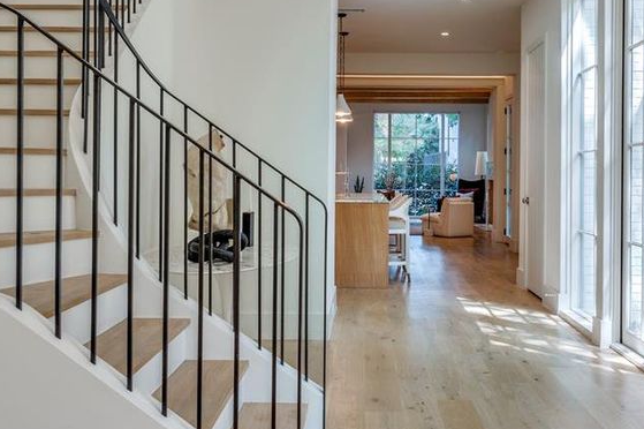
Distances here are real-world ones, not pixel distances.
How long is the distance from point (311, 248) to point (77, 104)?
189 centimetres

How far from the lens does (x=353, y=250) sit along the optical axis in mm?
6263

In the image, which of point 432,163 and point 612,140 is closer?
point 612,140

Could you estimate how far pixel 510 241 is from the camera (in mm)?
9488

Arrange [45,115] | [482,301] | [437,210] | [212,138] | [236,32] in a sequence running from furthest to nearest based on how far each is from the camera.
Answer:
1. [437,210]
2. [482,301]
3. [236,32]
4. [212,138]
5. [45,115]

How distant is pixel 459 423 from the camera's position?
2.79 meters

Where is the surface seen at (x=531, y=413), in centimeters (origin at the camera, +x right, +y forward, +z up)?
(101, 289, -95)

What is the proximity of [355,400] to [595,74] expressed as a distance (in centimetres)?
291

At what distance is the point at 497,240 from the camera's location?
34.1 feet

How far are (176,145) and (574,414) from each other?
3.00m

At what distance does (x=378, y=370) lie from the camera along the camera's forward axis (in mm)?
3578

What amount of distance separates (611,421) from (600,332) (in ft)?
4.15

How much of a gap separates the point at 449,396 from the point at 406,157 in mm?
12019

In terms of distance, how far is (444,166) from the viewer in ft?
48.6

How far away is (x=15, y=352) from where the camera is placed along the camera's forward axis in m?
1.87

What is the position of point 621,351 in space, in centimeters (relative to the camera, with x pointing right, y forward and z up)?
(191, 378, -87)

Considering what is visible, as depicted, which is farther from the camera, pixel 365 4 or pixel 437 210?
pixel 437 210

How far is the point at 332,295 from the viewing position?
4890mm

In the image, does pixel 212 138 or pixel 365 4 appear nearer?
pixel 212 138

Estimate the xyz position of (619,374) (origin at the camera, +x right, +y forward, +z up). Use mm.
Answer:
(1712, 3422, -917)

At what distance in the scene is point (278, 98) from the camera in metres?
4.27

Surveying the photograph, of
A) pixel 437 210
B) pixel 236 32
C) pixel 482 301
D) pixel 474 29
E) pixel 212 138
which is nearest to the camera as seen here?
pixel 212 138

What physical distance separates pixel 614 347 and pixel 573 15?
2.60m
